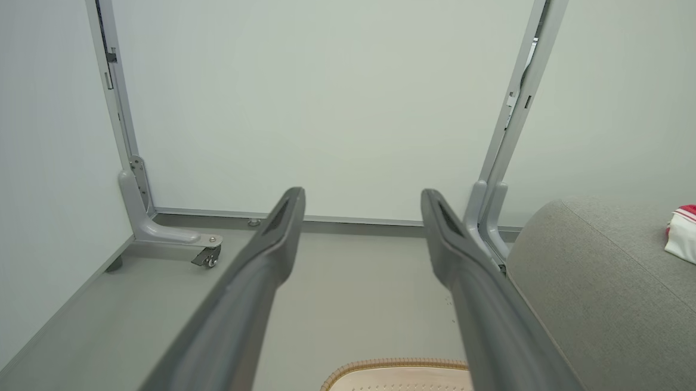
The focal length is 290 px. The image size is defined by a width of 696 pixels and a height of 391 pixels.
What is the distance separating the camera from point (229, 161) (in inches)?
30.76

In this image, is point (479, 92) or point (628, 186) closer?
point (479, 92)

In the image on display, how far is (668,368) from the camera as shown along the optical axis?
1.143ft

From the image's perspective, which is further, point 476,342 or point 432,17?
point 432,17

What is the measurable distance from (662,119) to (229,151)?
124.6cm

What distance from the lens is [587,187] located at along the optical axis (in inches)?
35.04

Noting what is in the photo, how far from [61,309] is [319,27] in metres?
0.759

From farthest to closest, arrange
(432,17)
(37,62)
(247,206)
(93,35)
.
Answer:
(247,206) → (432,17) → (93,35) → (37,62)

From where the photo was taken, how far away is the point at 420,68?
0.694m

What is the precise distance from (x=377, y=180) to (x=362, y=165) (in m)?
0.066

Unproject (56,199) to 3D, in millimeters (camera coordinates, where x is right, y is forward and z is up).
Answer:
(-505, 494, -9)

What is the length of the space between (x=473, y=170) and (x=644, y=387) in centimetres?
58.0

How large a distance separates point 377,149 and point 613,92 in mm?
668

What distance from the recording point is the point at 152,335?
60.6 cm

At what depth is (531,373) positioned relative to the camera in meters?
0.053

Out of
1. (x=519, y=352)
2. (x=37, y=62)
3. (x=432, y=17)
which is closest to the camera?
(x=519, y=352)

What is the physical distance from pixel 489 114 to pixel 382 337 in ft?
2.033

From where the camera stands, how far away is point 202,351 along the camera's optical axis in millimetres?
57

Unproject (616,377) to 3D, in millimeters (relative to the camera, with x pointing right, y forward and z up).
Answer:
(397, 411, -271)

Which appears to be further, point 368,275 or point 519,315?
point 368,275

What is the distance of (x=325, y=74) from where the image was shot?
688 mm

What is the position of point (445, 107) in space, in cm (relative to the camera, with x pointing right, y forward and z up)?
(25.6, 74.6, 23.0)

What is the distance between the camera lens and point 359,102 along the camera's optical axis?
2.382 ft
